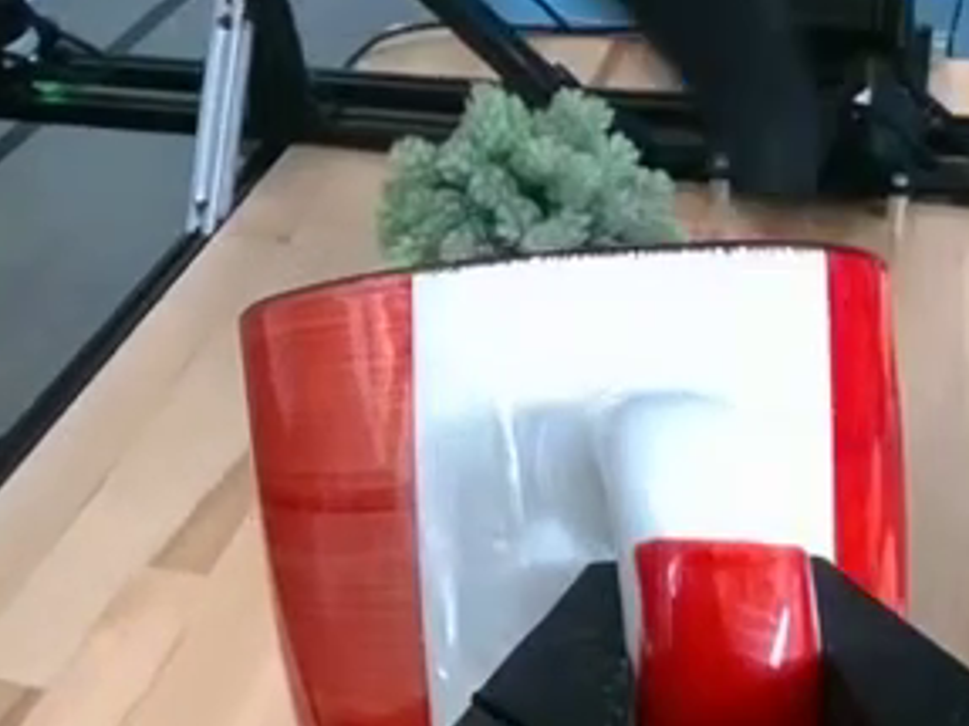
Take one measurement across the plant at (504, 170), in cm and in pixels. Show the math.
True span ≈ 11.5 cm
Endpoints: (388, 181), (637, 158)
Span in the image = √((637 − 388)² + (181 − 158)²) = 250 px
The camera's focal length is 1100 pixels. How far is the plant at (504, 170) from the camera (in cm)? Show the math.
Distance = focal length × true span / span in the image = 1100 × 11.5 / 250 = 50.6 cm
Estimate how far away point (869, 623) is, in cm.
9.0
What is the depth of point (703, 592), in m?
0.085
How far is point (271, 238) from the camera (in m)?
0.690
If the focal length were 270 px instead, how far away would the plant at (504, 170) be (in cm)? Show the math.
Distance = focal length × true span / span in the image = 270 × 11.5 / 250 = 12.4 cm
